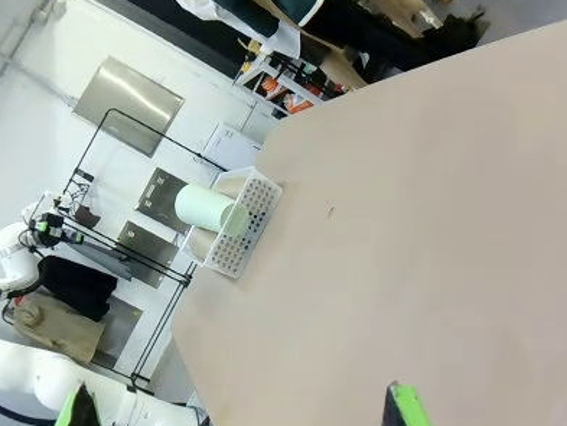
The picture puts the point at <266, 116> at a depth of 440.5 centimeters.
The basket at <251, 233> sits 97.2 centimeters from the camera.
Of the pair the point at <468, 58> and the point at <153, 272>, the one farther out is the point at <153, 272>.
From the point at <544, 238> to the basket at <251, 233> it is 65.9 centimeters.
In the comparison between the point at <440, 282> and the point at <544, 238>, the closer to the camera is the point at <544, 238>.
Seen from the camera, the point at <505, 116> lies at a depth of 48.1 centimeters.
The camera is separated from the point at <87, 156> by 391.0 centimeters.
